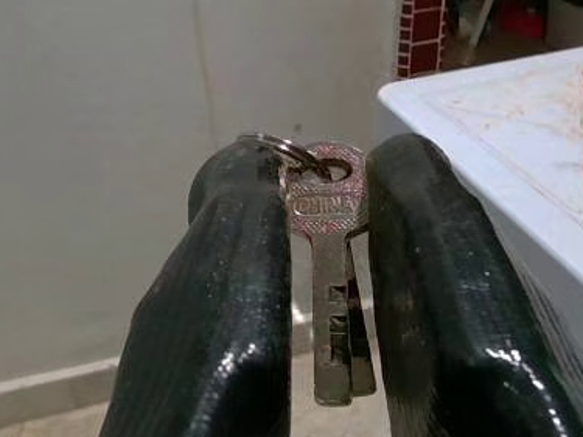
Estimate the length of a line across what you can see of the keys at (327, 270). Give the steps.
Real span ≈ 4.1 cm
Endpoints: (322, 143), (334, 404)
Span in the image = √((334 - 322)² + (404 - 143)²) = 261 px
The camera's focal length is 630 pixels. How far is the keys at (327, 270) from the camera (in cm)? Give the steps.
Depth = focal length × real span / span in the image = 630 × 4.1 / 261 = 9.9 cm
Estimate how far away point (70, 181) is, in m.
0.921
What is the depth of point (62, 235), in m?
0.955
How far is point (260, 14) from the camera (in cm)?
88.6
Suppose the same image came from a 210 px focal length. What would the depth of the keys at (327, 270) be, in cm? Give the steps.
Depth = focal length × real span / span in the image = 210 × 4.1 / 261 = 3.3 cm
